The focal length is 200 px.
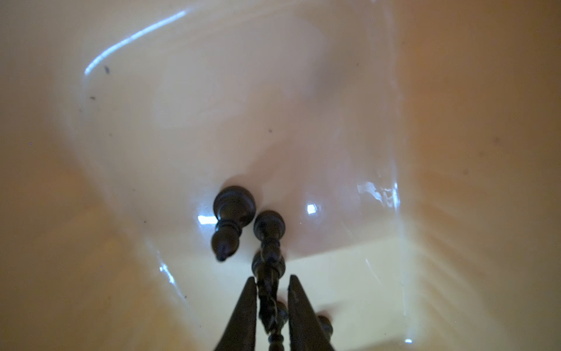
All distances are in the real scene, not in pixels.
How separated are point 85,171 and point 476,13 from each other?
5.71 inches

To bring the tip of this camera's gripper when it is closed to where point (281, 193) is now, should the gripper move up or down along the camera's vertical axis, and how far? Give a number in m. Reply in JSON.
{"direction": "up", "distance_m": 0.042}

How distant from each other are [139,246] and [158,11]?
99 mm

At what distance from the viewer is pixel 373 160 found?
9.2 centimetres

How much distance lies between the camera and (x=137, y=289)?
98mm

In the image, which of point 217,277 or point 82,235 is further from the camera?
point 217,277

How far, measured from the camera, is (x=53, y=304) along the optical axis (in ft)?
0.220

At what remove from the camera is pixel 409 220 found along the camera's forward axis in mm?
100

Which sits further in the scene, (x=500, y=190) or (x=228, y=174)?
(x=228, y=174)

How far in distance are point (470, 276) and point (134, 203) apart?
15.0 centimetres

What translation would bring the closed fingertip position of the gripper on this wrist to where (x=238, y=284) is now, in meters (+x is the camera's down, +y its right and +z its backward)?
(0.009, -0.017, -0.018)

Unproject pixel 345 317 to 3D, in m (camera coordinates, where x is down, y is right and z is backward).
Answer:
(0.084, 0.047, -0.123)

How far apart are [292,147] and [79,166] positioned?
93 millimetres

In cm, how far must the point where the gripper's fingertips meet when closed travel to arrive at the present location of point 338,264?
4.2

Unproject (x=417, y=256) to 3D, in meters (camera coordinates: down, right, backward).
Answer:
(0.041, 0.079, -0.105)

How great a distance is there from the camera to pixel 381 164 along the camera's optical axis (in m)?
0.093

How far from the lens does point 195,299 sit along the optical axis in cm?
11.6

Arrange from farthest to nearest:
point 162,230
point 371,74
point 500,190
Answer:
point 162,230
point 371,74
point 500,190

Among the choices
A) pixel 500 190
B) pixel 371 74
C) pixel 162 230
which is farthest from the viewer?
pixel 162 230

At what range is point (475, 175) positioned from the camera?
0.214ft

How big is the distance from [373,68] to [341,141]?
1.17 inches

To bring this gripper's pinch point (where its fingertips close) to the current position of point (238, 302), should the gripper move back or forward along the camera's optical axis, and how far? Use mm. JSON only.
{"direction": "back", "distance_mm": 18}

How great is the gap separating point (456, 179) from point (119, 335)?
0.150 m

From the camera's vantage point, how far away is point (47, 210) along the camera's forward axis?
7.2cm

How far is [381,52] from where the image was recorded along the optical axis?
78mm

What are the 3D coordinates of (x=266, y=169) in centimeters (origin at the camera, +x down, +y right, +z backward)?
(-0.2, -0.2, -9.2)
